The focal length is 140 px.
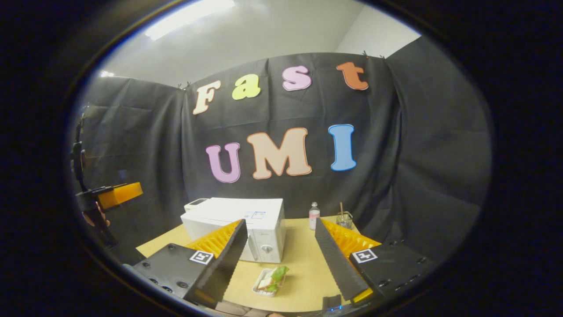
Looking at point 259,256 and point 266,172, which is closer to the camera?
point 259,256

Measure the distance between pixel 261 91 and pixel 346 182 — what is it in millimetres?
851

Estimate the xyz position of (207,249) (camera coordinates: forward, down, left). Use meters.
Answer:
(0.076, 0.077, 0.058)

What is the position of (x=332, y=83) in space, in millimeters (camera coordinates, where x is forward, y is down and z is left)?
(729, -560, -307)

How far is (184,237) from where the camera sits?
0.581m

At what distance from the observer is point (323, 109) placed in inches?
29.86

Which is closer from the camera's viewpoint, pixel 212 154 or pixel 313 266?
pixel 313 266

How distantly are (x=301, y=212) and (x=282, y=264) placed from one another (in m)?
0.448

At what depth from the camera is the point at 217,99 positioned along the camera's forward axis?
87.4 centimetres

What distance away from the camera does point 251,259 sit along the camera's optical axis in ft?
1.441

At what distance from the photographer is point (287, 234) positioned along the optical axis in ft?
2.231

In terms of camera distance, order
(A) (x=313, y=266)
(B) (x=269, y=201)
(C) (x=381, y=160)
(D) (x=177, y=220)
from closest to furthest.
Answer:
1. (A) (x=313, y=266)
2. (B) (x=269, y=201)
3. (C) (x=381, y=160)
4. (D) (x=177, y=220)

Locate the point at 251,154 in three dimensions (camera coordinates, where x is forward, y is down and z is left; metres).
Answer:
(0.855, -0.050, 0.200)

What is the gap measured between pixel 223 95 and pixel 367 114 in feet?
3.262

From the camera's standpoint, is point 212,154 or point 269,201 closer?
point 269,201

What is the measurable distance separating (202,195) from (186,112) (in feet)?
2.643

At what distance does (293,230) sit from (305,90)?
0.941 metres

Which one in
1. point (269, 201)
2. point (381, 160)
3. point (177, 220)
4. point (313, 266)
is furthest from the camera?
point (177, 220)

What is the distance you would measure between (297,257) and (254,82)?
117.4cm

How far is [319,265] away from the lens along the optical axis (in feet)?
1.318

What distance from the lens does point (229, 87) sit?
85.2 centimetres

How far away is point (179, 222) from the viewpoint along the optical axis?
0.868 metres

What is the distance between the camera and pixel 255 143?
0.844 meters
